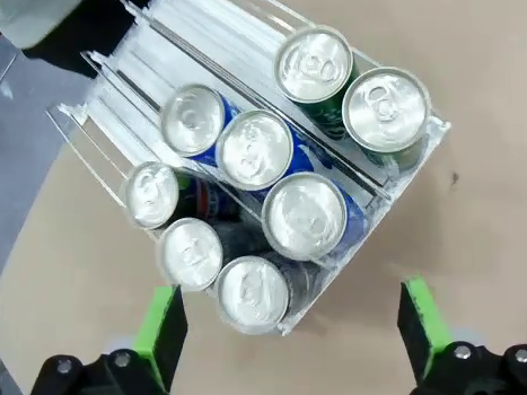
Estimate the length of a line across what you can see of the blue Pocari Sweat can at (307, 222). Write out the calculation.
Real size ≈ 5.3 cm
Edge pixels: (278, 252), (341, 189)
Size in pixels = sqrt((341 - 278)^2 + (252 - 189)^2) = 89 px
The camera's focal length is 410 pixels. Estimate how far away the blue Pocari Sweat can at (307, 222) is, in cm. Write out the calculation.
Depth = focal length * real size / size in pixels = 410 * 5.3 / 89 = 24.4 cm
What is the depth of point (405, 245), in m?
0.35
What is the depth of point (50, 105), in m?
1.71
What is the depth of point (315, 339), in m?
0.37
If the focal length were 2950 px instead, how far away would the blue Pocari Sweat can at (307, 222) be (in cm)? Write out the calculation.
Depth = focal length * real size / size in pixels = 2950 * 5.3 / 89 = 175.7 cm
